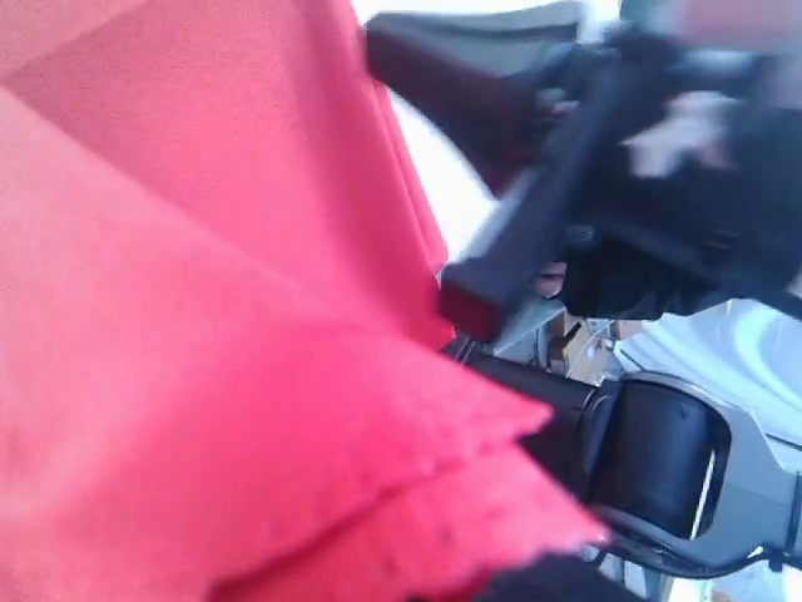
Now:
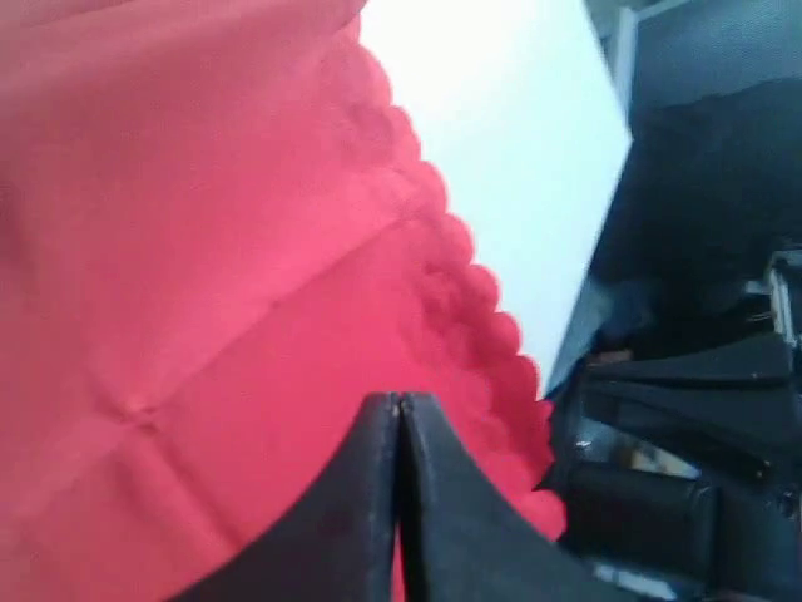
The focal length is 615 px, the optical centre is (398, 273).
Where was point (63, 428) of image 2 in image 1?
out of view
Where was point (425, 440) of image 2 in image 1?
on the gripper
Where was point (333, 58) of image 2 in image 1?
out of view
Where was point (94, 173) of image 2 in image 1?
out of view
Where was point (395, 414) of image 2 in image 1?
on the gripper
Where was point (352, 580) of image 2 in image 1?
on the gripper
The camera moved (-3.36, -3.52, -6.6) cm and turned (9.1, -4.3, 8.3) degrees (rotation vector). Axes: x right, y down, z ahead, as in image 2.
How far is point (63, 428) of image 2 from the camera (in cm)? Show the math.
Same point in image 1: out of view, so can't triangulate
Depth by eye ≈ 20.3 cm
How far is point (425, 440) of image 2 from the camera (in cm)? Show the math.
Same point in image 1: it moves with the camera, so can't triangulate
Depth by eye ≈ 9.5 cm
